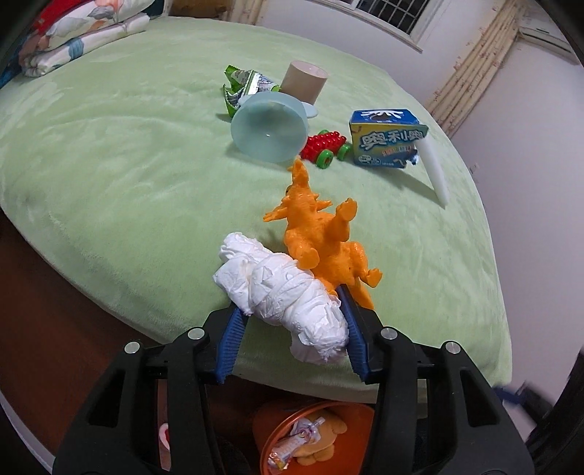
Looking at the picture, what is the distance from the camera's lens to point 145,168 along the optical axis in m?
0.15

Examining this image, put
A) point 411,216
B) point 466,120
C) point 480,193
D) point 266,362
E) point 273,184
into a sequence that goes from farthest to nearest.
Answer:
1. point 466,120
2. point 480,193
3. point 411,216
4. point 273,184
5. point 266,362

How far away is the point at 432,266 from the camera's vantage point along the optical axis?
185 millimetres

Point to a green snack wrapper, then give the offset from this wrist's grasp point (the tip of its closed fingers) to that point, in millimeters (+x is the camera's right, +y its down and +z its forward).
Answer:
[242, 85], offset (-61, -217, 90)

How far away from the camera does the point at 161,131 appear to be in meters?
0.17

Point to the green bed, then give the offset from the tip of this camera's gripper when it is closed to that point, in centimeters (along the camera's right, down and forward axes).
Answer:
[109, 164], offset (-15.9, -9.8, 0.7)

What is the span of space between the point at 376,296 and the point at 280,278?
89mm

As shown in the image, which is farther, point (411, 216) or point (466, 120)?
point (466, 120)

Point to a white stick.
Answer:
[434, 168]

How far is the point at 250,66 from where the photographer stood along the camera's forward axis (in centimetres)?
36.7

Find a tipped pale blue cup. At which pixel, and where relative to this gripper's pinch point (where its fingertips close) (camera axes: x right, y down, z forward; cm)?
(270, 128), offset (-1.8, -12.1, 3.2)

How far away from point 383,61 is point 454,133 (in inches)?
41.43

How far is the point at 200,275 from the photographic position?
128mm

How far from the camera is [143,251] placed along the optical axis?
4.84 inches

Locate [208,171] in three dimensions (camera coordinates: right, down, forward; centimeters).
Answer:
(-6.7, -5.2, 16.3)

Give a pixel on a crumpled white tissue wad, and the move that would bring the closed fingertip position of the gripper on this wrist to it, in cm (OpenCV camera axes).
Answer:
(288, 292), offset (-0.2, -1.2, -3.8)

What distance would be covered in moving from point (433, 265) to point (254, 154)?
0.20 meters

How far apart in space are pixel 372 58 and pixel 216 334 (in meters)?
2.43

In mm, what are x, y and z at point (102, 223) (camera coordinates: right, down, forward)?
(-139, -10, 119)

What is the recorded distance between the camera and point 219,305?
0.414 ft

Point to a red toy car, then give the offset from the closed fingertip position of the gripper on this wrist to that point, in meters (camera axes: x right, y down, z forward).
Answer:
(326, 145), offset (0.032, -0.124, 0.075)

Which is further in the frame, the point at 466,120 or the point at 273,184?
the point at 466,120

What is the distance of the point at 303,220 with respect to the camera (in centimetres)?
11.1
